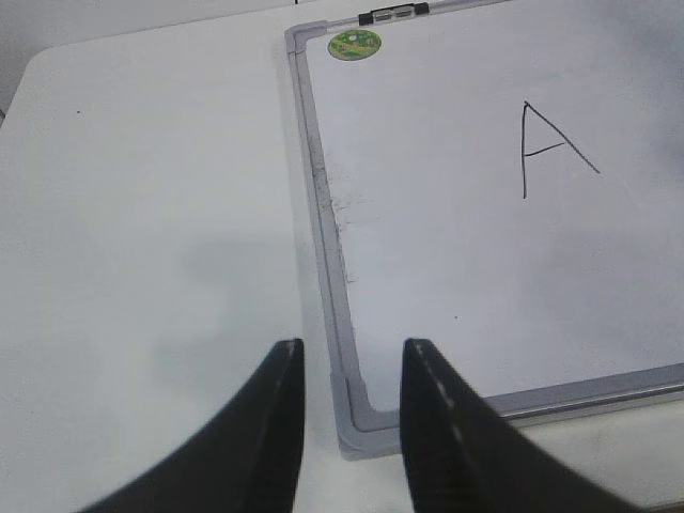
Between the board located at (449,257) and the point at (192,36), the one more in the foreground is the board located at (449,257).
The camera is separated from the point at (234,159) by 18 inches.
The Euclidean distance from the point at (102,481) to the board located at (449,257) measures 10 inches.
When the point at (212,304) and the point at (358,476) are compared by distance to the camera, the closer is the point at (358,476).
